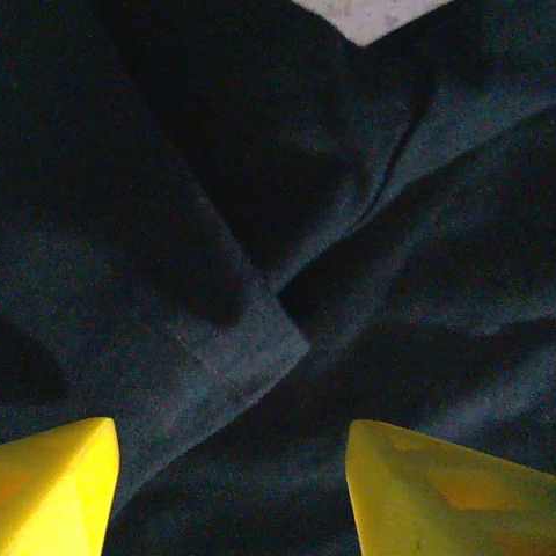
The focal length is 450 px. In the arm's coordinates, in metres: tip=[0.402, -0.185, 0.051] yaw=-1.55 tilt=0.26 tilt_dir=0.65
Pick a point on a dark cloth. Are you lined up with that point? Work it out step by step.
Dark cloth: pixel (231, 231)
Spot straight below the gripper: (245, 389)
Offset right in the image: about -0.004 m
Offset up in the image: about 0.040 m
Image right, in the arm's axes = (cos(yaw), sin(yaw)) = (cos(-1.55), sin(-1.55)) = (0.021, -1.000)
Image up, in the arm's axes = (-sin(yaw), cos(yaw)) = (1.000, 0.021)
Move = offset right * image right + offset up * image up = -0.004 * (0.021, -1.000) + 0.040 * (1.000, 0.021) = (0.040, 0.005) m
Goal = tip + move = (0.402, -0.185) + (0.040, 0.005) = (0.442, -0.180) m
Length of the move = sqrt(0.040^2 + 0.005^2) = 0.040 m
Lined up (within 0.02 m)? 0.040 >= 0.02, so no
